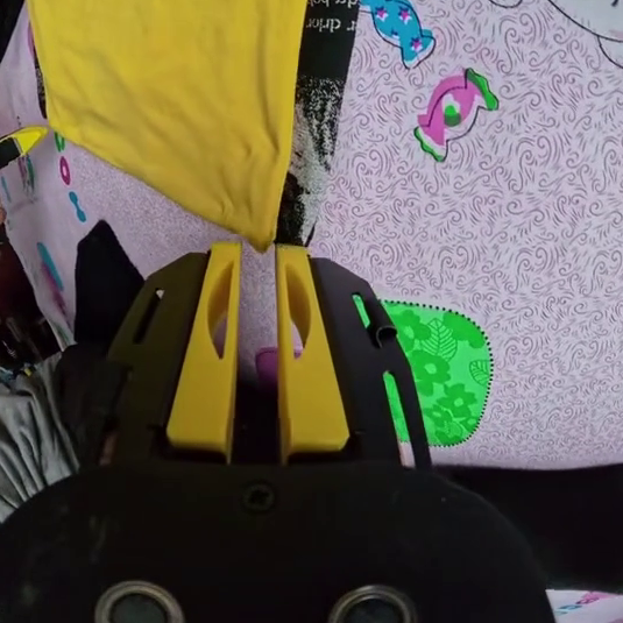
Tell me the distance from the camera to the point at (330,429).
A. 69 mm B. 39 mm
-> A. 69 mm
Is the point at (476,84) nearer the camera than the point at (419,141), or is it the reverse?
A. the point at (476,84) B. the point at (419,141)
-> A. the point at (476,84)
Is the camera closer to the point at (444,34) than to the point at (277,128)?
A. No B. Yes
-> B. Yes
